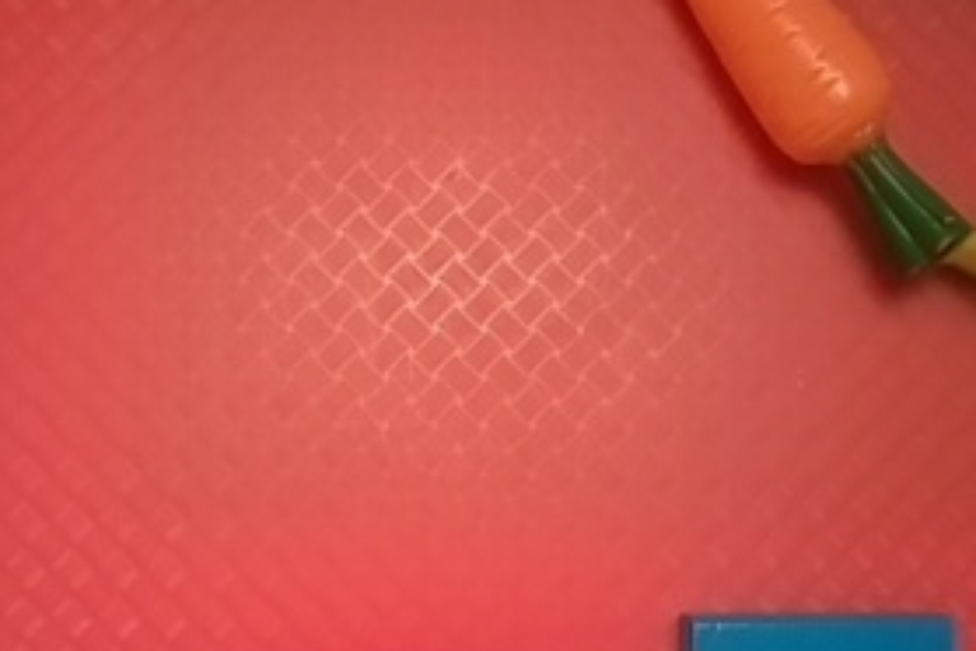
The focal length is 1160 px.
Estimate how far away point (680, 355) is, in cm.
28.5
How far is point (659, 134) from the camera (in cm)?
28.9
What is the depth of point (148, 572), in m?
0.284
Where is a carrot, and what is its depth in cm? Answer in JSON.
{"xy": [809, 75], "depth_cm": 26.1}
